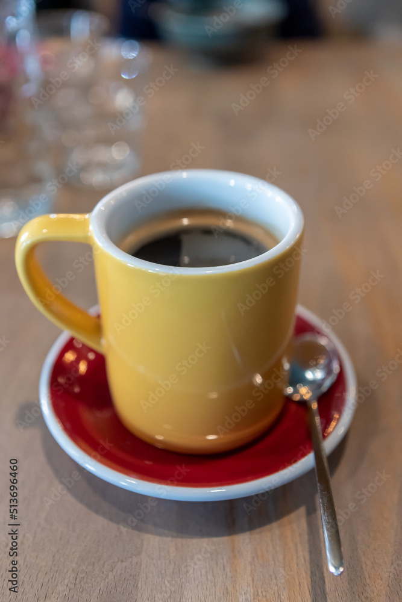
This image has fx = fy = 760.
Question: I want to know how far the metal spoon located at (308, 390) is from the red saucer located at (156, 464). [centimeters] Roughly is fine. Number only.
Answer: 8

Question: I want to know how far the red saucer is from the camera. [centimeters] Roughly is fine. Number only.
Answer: 30

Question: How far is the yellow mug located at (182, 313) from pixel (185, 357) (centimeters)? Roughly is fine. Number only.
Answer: 2

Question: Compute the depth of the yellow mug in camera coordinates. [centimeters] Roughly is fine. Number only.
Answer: 27

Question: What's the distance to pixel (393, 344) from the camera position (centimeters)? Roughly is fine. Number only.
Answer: 37

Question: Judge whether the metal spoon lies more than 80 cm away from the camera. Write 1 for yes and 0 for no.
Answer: 0

